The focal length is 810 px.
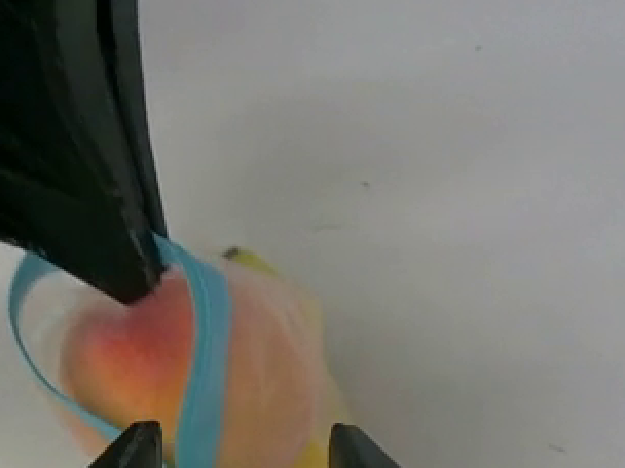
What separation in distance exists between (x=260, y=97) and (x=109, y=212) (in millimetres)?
274

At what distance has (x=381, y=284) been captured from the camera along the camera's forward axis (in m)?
0.403

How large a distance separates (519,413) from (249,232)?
0.517 feet

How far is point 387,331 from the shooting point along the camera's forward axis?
1.291 feet

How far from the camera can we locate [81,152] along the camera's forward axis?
15.8 centimetres

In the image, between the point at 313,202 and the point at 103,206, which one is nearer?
the point at 103,206

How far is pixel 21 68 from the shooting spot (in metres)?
0.147

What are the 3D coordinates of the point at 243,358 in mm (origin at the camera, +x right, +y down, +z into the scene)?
(-18, 33, 210)

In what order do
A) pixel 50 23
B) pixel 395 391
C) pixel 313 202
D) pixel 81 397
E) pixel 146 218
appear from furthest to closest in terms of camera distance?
pixel 313 202, pixel 395 391, pixel 81 397, pixel 146 218, pixel 50 23

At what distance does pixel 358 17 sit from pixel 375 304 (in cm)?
16.7

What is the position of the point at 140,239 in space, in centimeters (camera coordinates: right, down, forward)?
(-3.9, 0.1, 18.1)

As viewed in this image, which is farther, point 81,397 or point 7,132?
point 81,397

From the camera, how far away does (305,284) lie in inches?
15.68

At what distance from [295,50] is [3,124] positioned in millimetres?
307

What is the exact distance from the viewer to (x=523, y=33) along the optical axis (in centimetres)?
47.1

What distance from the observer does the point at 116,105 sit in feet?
0.535

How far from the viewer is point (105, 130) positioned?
0.158 meters

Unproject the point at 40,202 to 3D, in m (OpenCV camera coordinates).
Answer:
(-0.059, -0.007, 0.173)

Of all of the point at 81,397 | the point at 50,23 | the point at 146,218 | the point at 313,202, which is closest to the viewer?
the point at 50,23

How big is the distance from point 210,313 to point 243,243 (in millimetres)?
205

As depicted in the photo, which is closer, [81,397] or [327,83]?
[81,397]

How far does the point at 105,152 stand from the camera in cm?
15.9

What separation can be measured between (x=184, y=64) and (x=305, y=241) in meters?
0.119
